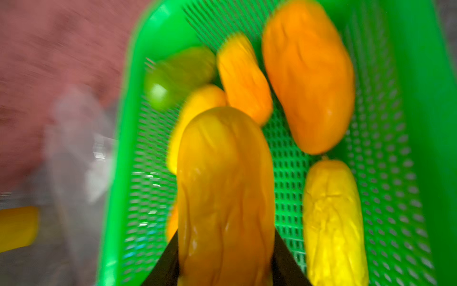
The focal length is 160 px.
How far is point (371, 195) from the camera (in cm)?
13.8
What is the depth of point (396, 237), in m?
0.12
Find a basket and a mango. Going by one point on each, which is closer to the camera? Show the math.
Basket: pixel (119, 174), depth: about 17.8 cm
Mango: pixel (225, 193), depth: about 7.0 cm
Compare the depths: 7.0 < 17.8
Closer to the camera: mango
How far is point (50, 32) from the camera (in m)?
0.25
